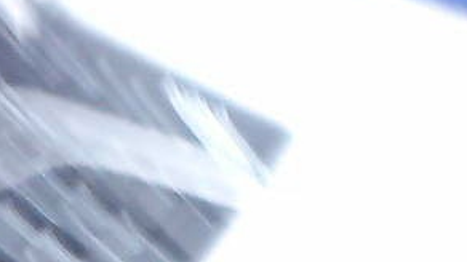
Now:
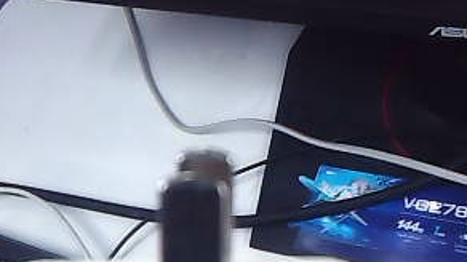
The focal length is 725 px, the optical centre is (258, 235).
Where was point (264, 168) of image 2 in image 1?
out of view
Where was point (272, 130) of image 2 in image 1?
out of view
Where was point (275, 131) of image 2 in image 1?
out of view
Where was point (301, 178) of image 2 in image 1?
out of view
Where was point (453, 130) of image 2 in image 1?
out of view
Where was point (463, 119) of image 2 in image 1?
out of view
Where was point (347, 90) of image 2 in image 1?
out of view
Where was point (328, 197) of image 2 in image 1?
out of view
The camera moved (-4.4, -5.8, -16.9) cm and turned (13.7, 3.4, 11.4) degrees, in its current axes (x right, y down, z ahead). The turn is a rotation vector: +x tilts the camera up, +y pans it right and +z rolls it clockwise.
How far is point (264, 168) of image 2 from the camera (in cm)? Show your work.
In image 1: out of view, so can't triangulate
Depth by eye ~ 48.8 cm
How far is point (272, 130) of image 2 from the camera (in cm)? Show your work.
In image 1: out of view, so can't triangulate
Depth by eye ~ 50.3 cm
